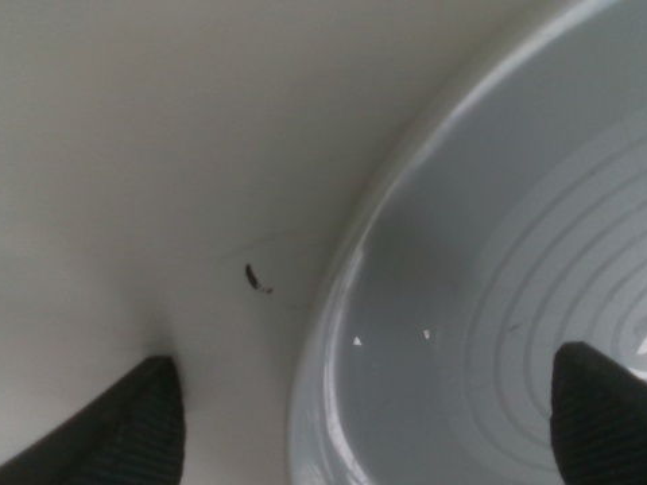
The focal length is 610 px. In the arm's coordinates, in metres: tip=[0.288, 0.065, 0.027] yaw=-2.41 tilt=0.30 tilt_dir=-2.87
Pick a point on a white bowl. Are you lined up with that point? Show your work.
White bowl: pixel (568, 221)
Where the gripper would land: (362, 384)
Gap right in the picture ≈ 0.041 m
Gap up in the picture ≈ 0.031 m
Picture right, in the arm's axes = (cos(yaw), sin(yaw)) = (cos(-2.41), sin(-2.41)) = (-0.744, -0.668)
Picture up, in the arm's axes = (-sin(yaw), cos(yaw)) = (0.668, -0.744)
Move = gap right × picture right + gap up × picture up = 0.041 × (-0.744, -0.668) + 0.031 × (0.668, -0.744) = (-0.010, -0.050) m
New position = tip + move = (0.288, 0.065) + (-0.010, -0.050) = (0.278, 0.015) m
Distance to move = √((-0.010)² + (-0.050)²) = 0.051 m
Lined up (within 0.02 m)? 0.051 ≥ 0.02, so no
